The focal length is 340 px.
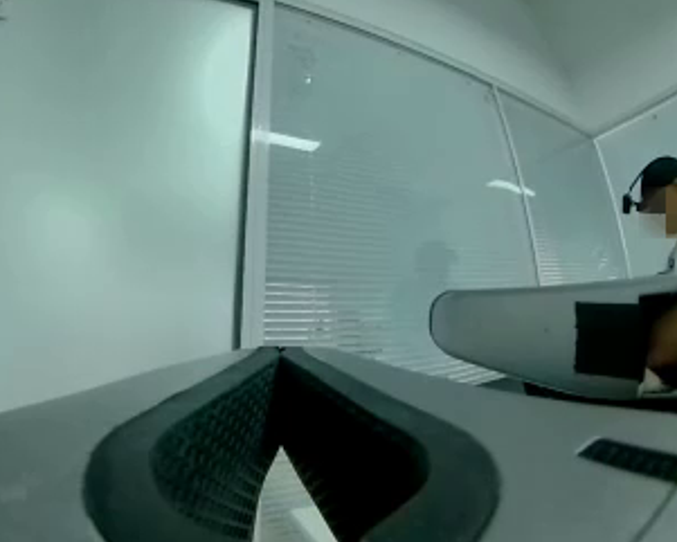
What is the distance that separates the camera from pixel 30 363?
586 mm

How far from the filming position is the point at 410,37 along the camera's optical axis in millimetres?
1310

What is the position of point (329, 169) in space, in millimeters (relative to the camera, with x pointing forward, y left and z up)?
(1018, 22, 310)

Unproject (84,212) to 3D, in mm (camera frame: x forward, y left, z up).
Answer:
(664, 604, 113)

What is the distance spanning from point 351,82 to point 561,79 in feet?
6.894

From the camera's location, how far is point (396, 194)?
1.143m

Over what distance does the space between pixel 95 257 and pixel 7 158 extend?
35.2 cm

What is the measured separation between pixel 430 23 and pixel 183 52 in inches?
50.21

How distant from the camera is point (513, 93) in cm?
167.3

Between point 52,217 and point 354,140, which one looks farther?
point 354,140

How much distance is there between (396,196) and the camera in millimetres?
1143

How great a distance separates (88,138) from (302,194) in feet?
2.022

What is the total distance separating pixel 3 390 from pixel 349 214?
1.023 meters

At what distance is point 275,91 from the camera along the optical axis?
3.103ft

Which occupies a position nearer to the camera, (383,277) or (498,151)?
(383,277)

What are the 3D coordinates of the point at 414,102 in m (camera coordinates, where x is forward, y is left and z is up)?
(1.260, -0.330, 0.660)

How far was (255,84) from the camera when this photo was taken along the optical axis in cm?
90.6

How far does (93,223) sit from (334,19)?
114.7cm

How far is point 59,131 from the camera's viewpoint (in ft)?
2.060

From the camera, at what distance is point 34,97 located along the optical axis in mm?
587

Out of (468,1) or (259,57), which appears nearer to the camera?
(259,57)
